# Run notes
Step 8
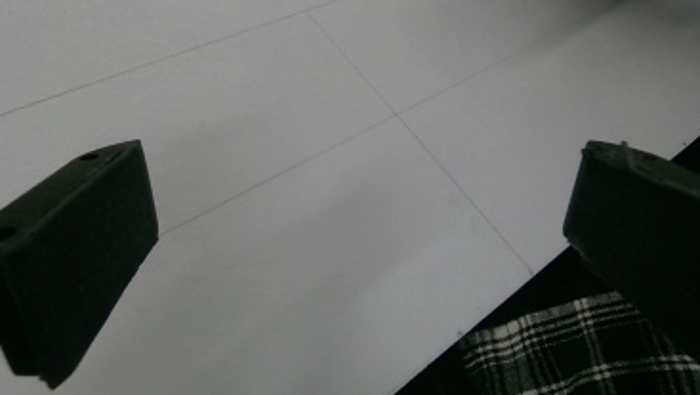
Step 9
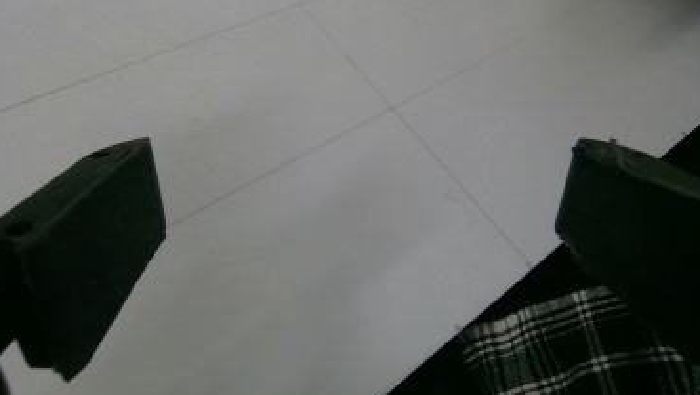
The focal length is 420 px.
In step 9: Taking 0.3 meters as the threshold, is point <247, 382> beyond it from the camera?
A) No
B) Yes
A)
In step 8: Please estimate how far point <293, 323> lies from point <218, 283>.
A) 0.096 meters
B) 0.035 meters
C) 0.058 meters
B)
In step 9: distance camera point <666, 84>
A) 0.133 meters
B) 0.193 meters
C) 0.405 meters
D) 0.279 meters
D)
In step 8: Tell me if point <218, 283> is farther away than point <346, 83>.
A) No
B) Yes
A)
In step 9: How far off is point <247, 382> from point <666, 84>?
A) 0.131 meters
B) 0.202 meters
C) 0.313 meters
C)
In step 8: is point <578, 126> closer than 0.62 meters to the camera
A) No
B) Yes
B)
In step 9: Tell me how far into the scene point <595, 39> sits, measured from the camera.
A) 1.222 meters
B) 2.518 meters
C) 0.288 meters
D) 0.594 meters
C)
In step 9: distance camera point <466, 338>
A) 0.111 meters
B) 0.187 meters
B)
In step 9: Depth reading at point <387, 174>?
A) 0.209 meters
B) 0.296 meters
A)
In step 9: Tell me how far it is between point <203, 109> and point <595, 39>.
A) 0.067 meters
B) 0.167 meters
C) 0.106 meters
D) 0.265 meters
D)
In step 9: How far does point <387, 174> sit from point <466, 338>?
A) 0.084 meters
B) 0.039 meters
A)
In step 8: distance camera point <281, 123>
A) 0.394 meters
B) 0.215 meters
B)
